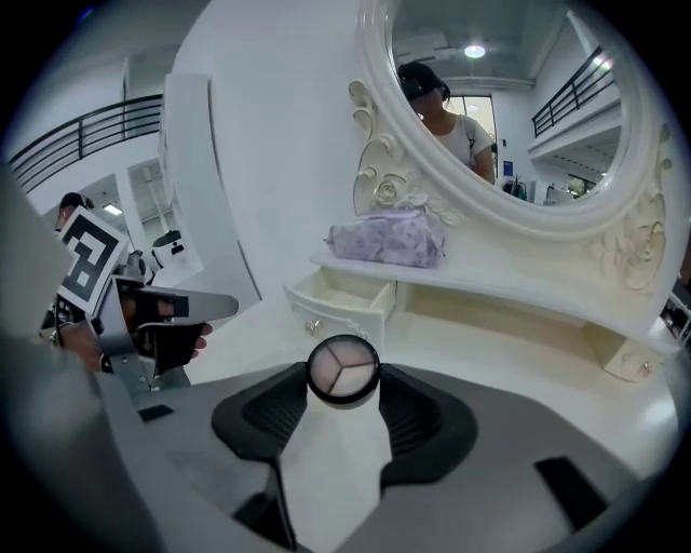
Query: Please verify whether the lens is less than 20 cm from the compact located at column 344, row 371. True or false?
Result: True.
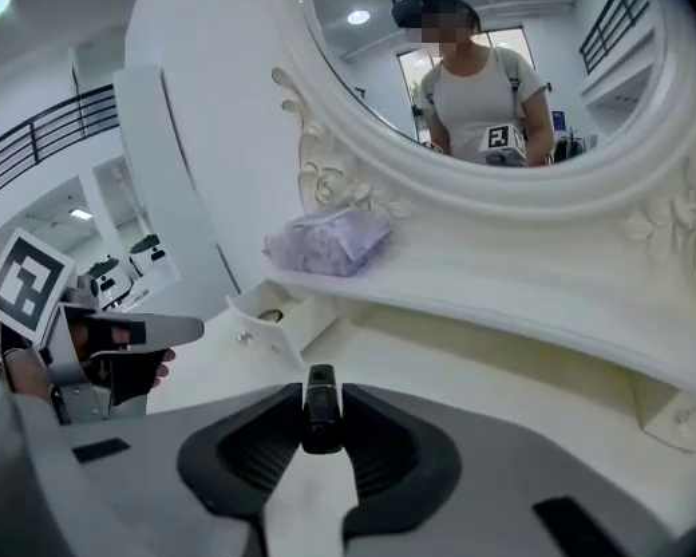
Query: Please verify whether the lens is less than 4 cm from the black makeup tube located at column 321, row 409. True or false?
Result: False.
